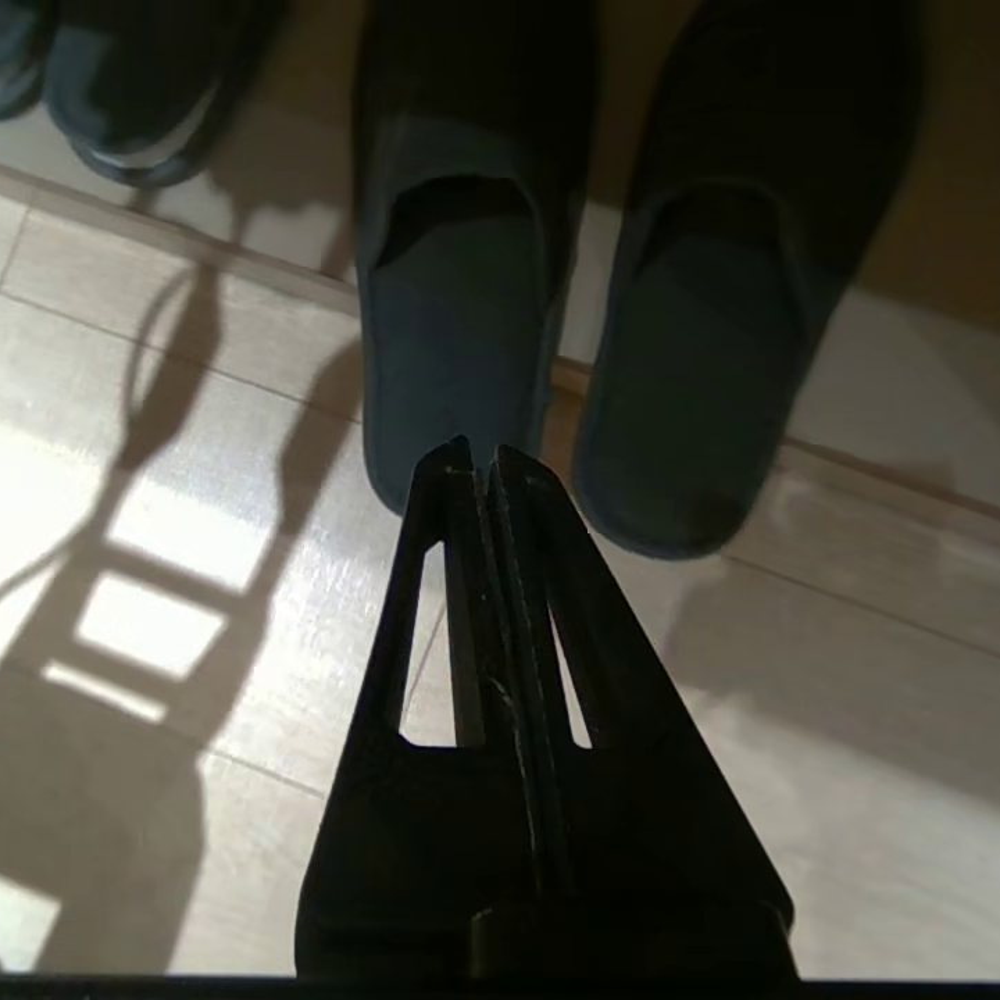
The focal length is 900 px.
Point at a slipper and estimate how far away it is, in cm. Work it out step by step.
Location: (782, 109)
Edge pixels: (621, 237), (840, 293)
Size in the image = √((840 − 621)² + (293 − 237)²) = 226 px
True size ≈ 9.4 cm
Depth = focal length × true size ÷ size in the image = 900 × 9.4 ÷ 226 = 37.4 cm
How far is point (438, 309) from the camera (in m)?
0.394
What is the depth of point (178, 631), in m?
0.496
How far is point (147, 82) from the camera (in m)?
0.400
